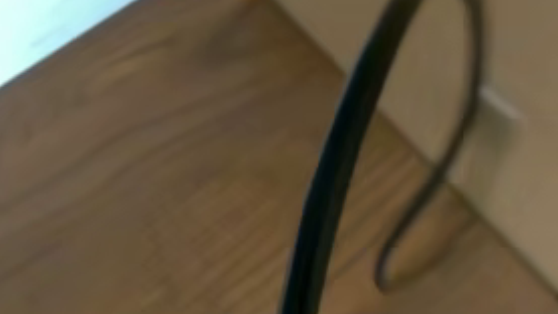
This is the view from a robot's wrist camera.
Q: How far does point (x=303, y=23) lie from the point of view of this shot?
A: Point (x=303, y=23) sits about 21.7 inches away.
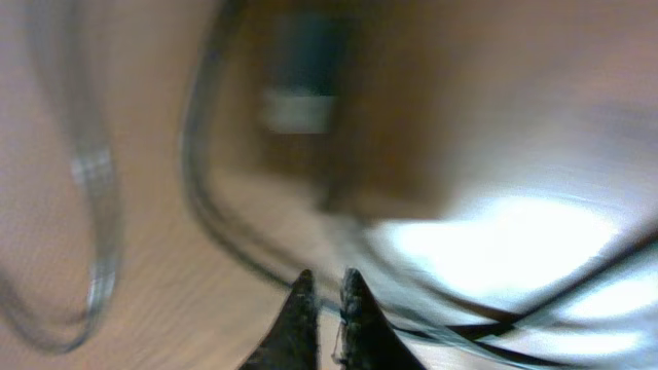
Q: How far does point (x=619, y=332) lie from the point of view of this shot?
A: Point (x=619, y=332) sits about 4.1 inches away.
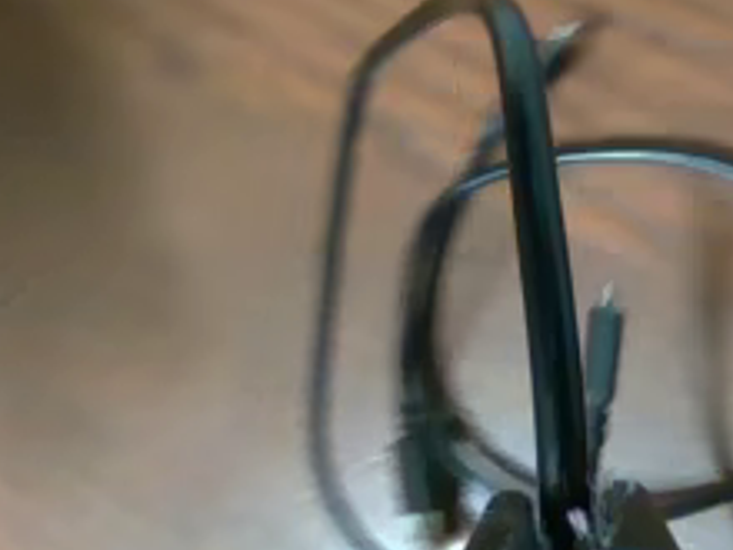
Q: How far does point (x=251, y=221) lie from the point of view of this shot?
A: Point (x=251, y=221) sits about 13.6 inches away.
